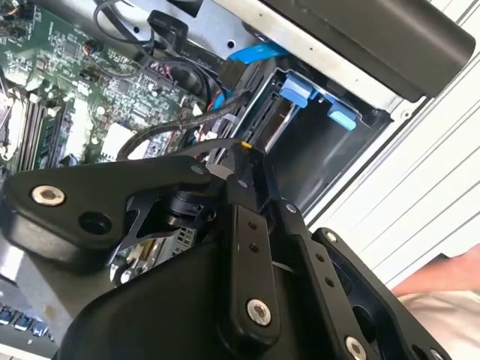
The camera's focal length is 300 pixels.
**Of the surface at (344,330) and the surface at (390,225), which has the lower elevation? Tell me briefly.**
The surface at (390,225) is lower.

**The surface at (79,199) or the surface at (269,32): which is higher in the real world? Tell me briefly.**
It's the surface at (79,199).

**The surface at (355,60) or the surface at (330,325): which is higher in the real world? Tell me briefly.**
The surface at (330,325) is higher.

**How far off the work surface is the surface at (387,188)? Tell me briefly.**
Its height is 0.0 cm.

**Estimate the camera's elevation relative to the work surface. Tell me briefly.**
The camera is at 31.4 cm.

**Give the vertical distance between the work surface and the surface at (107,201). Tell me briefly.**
It's 25.6 cm up.

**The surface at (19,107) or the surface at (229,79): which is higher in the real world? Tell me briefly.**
It's the surface at (229,79).

